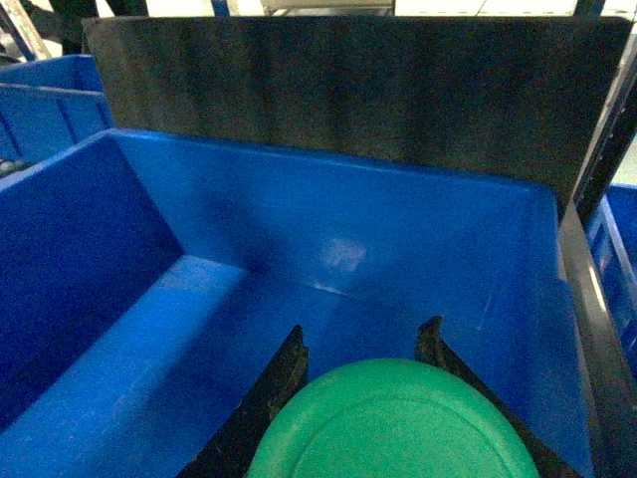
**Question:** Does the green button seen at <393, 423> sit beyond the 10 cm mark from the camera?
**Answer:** no

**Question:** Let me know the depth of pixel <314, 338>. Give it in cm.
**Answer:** 41.2 cm

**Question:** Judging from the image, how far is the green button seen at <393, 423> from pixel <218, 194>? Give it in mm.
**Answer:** 405 mm

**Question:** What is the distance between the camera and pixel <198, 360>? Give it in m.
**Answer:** 0.403 m

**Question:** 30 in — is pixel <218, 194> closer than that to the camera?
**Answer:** yes

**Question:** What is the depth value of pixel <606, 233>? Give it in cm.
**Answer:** 81.2 cm

